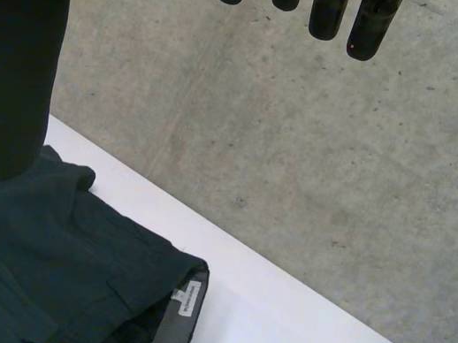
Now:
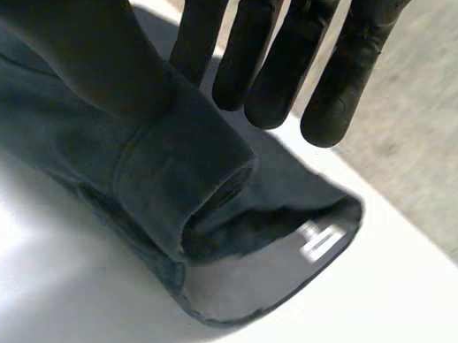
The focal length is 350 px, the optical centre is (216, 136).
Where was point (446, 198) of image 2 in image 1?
[289, 233]
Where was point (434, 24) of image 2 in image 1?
[249, 100]
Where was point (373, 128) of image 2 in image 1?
[225, 187]
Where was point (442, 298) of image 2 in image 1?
[289, 322]
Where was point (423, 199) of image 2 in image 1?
[273, 238]
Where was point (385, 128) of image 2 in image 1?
[233, 186]
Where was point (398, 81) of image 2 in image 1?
[234, 147]
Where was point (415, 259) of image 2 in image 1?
[268, 295]
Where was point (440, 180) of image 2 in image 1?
[282, 220]
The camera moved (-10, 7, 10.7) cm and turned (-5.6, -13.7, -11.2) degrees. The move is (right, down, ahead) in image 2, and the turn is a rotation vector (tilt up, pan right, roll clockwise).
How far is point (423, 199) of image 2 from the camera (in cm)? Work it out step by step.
Same point in image 1: (273, 238)
Lens distortion: small
Without the rotation = (273, 238) rotated by (5.6, 13.7, 11.2) degrees = (342, 225)
Shift in x = 342 - 423 = -81 px
Pixels from centre = 342 - 216 = 126 px
Depth = (focal length * move right - pixels from centre * move ahead) / shift = (350 * (-10) - 126 * 10.7) / (-81) = (-3500 - 1348.2) / (-81) = -4848.2 / (-81) = 59.9 cm
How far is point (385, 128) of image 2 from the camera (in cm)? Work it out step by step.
Same point in image 1: (233, 186)
Lens distortion: small
Without the rotation = (233, 186) rotated by (5.6, 13.7, 11.2) degrees = (311, 164)
Shift in x = 311 - 385 = -74 px
Pixels from centre = 311 - 216 = 95 px
Depth = (focal length * move right - pixels from centre * move ahead) / shift = (350 * (-10) - 95 * 10.7) / (-74) = (-3500 - 1016.5) / (-74) = -4516.5 / (-74) = 61.0 cm
